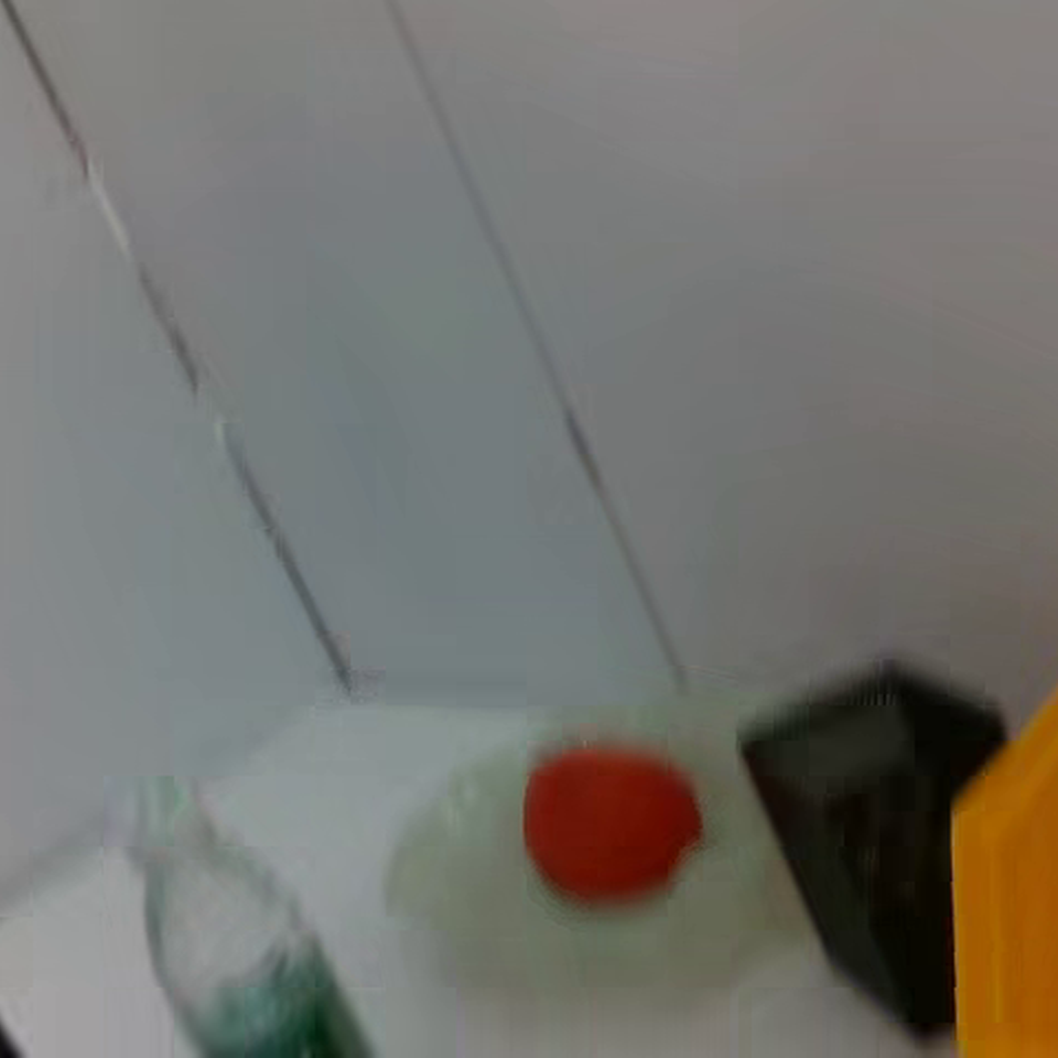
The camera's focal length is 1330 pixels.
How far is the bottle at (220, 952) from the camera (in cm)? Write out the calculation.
Physical span ≈ 5.6 cm
Edges: (160, 982), (300, 914)
Span in pixels = √((300 - 160)² + (982 - 914)²) = 156 px
Distance = focal length · physical span / span in pixels = 1330 · 5.6 / 156 = 47.7 cm
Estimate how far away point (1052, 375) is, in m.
0.53
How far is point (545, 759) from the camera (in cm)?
68.5
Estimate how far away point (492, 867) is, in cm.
67.5
